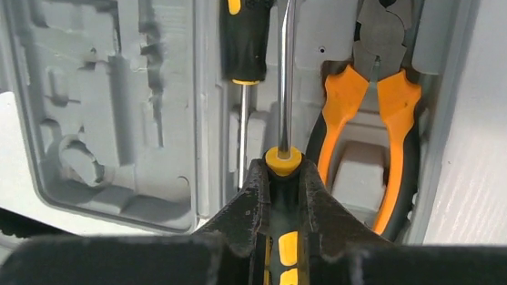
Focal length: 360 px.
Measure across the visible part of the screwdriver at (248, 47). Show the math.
Actual span: about 2.2 cm
Edges: (221, 46), (266, 48)
Span in the image = sqrt((266 - 221)^2 + (48 - 46)^2) = 45 px
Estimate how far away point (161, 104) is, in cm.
21.4
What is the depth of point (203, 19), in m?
0.18
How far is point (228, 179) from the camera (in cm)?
21.5
